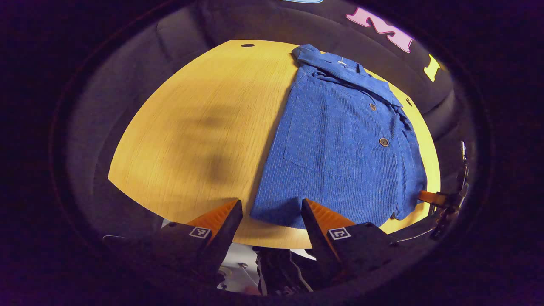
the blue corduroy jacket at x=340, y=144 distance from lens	0.168 meters.
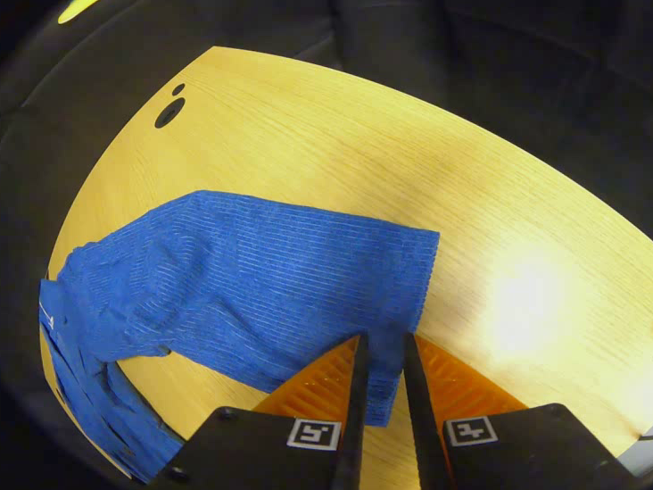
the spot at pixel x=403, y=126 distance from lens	0.173 meters.
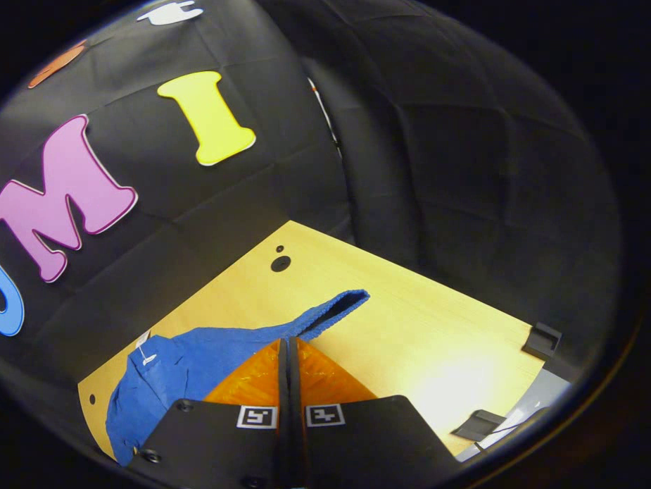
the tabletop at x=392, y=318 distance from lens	0.345 meters.
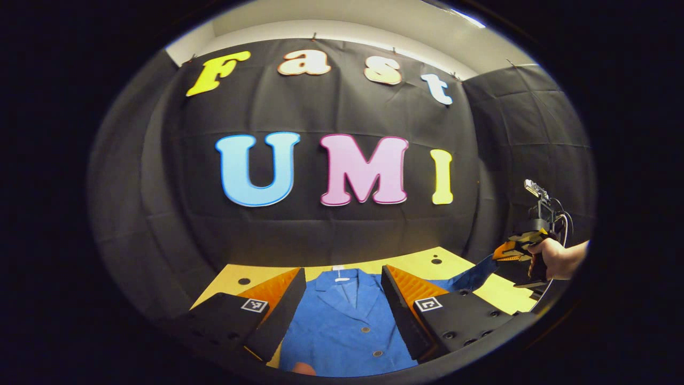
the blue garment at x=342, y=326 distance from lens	0.339 meters.
